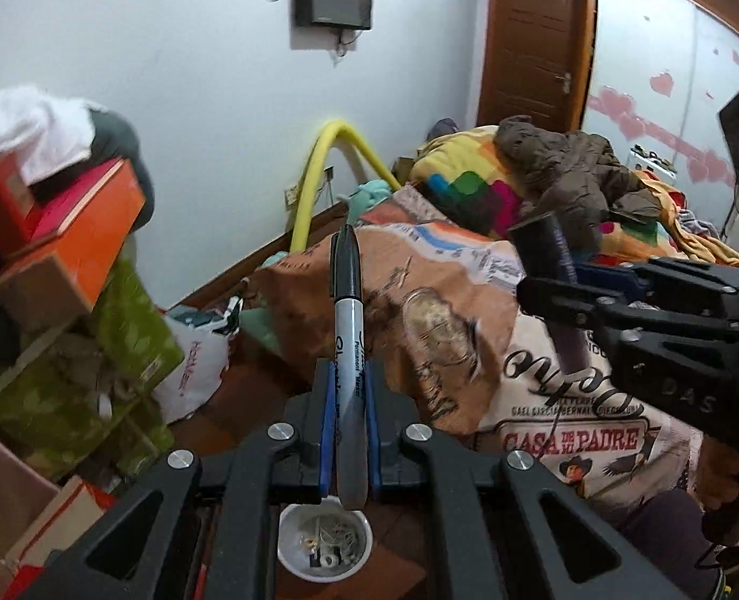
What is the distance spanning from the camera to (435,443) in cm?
7.6

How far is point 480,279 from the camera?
1.959ft

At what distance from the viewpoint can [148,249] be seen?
0.85 m

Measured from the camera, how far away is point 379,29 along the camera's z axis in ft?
3.96

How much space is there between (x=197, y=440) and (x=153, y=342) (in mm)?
421

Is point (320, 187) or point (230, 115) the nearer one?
point (230, 115)

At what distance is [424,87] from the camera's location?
1806 millimetres

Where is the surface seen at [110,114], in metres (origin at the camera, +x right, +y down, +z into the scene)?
(-0.481, -0.345, 0.391)

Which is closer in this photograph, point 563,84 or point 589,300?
point 589,300

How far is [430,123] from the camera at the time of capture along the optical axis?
82.78 inches

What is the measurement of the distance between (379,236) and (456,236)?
205 mm

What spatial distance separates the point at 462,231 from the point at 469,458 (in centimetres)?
70.6

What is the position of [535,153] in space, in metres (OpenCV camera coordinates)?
(0.454, -0.388, 0.737)

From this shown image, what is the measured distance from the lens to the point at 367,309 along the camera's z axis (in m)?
0.50

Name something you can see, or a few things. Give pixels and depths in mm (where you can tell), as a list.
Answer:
- black-capped marker (348,316): 131 mm
- yellow hoop (319,167)
- printed blanket (537,369): 453 mm
- white plastic bag (191,369): 788 mm
- brown coat (581,167): 631 mm

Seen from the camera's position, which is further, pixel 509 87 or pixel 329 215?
pixel 509 87

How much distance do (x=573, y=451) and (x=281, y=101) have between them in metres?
1.31

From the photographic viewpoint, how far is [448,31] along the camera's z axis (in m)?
1.71
